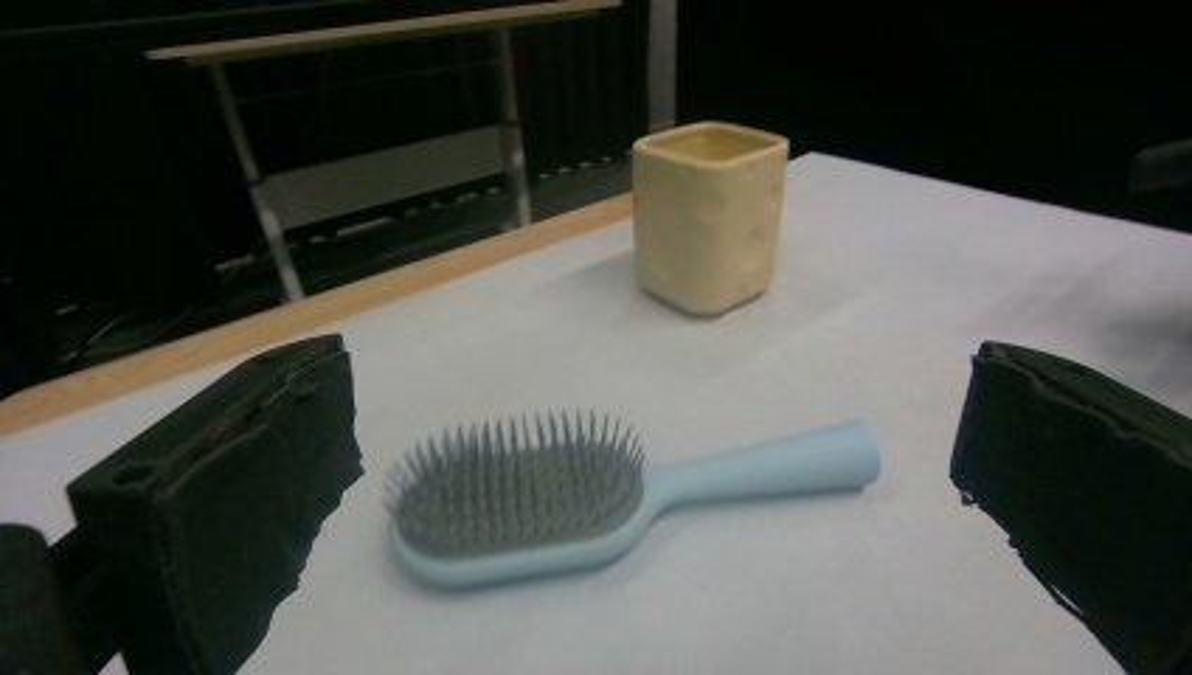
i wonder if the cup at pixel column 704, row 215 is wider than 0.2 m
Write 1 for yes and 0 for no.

0

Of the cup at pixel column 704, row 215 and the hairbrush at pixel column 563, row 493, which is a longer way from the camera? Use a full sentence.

Between the cup at pixel column 704, row 215 and the hairbrush at pixel column 563, row 493, the object deeper in the scene is the cup.

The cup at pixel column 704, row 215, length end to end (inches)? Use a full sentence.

The actual length of the cup at pixel column 704, row 215 is close to 6 in.

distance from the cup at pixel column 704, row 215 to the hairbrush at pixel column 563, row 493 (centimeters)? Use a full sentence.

The actual distance between the cup at pixel column 704, row 215 and the hairbrush at pixel column 563, row 493 is close to 21 cm.

